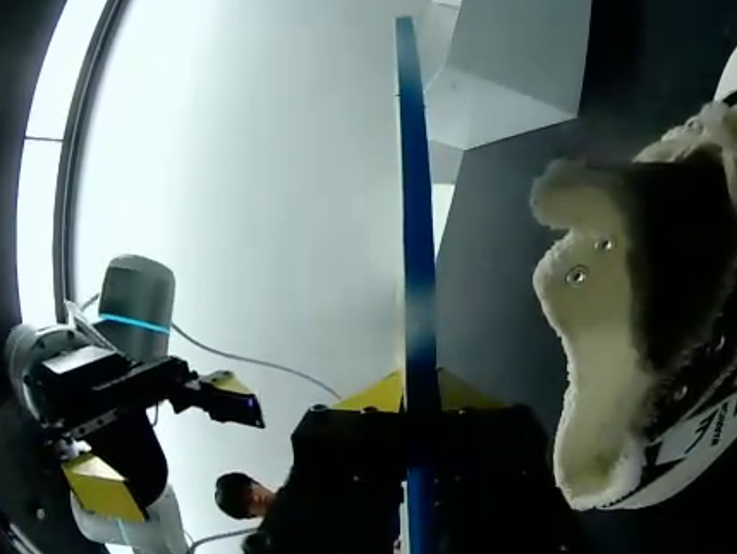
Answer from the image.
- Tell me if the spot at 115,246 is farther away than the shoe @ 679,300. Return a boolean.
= true
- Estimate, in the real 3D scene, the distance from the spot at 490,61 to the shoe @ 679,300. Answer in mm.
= 286
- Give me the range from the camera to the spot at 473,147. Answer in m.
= 0.58
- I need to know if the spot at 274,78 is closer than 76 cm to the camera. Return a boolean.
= false
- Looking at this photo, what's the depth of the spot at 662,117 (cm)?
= 17
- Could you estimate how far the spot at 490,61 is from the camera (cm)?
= 27
